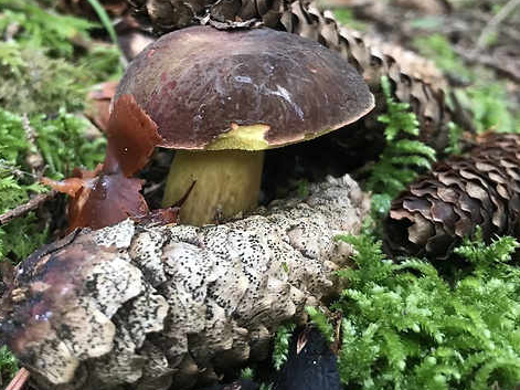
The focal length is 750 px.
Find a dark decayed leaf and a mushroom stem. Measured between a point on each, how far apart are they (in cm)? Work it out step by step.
Dark decayed leaf: pixel (114, 172), depth ≈ 21.4 cm
Mushroom stem: pixel (214, 183), depth ≈ 22.0 cm
Offset in the image plane ≈ 2.9 cm
Depth offset = 22.0 - 21.4 = 0.6 cm
Total distance = √(offset in the image plane² + depth offset²) = √(2.9² + 0.6²) = 3.0 cm
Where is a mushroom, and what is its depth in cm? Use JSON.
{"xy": [237, 108], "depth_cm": 19.4}
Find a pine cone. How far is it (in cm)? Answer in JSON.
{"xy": [263, 3], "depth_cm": 24.0}
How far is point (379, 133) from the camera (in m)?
0.250
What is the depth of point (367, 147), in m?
0.255
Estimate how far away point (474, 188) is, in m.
0.222
